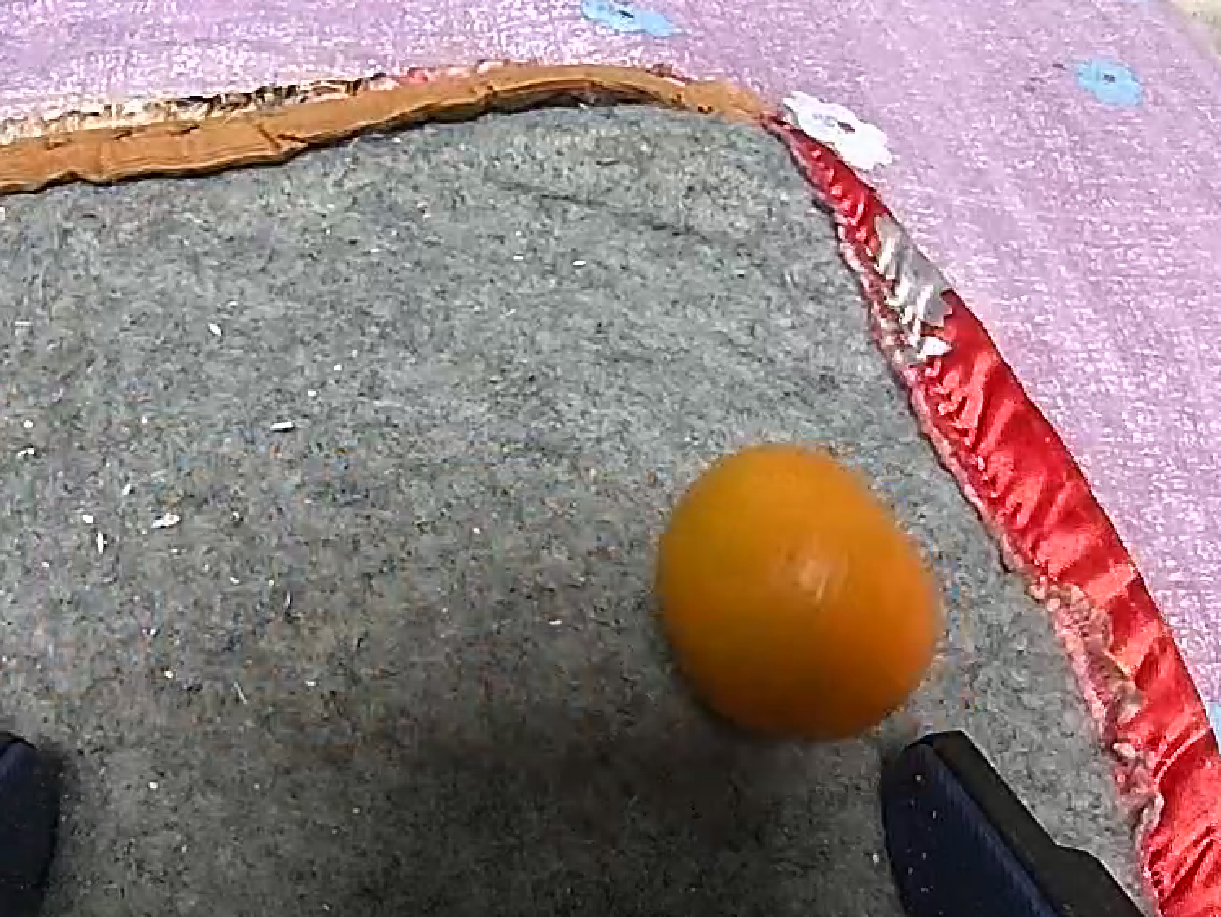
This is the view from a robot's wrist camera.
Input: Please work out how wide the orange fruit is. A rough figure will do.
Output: Roughly 3 cm.
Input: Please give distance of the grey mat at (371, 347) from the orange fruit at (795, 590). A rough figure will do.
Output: That's roughly 7 cm.
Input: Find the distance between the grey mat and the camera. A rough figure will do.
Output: The camera is 15 cm from the grey mat.
